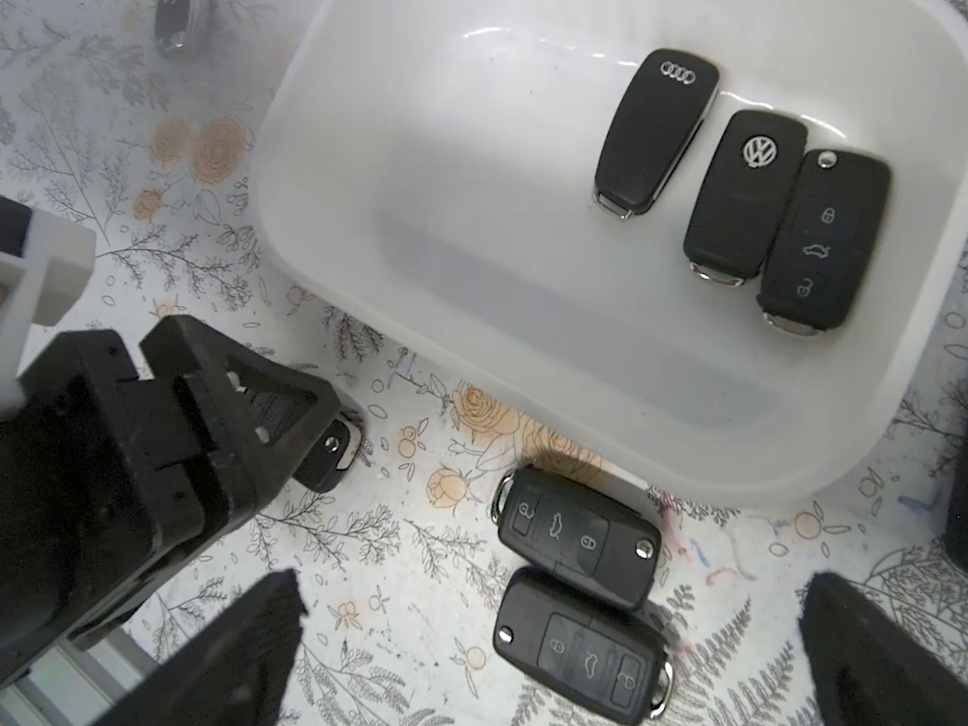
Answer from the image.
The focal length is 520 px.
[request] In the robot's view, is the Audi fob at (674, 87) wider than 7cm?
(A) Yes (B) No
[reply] B
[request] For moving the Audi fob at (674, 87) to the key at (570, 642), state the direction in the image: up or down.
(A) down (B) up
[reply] A
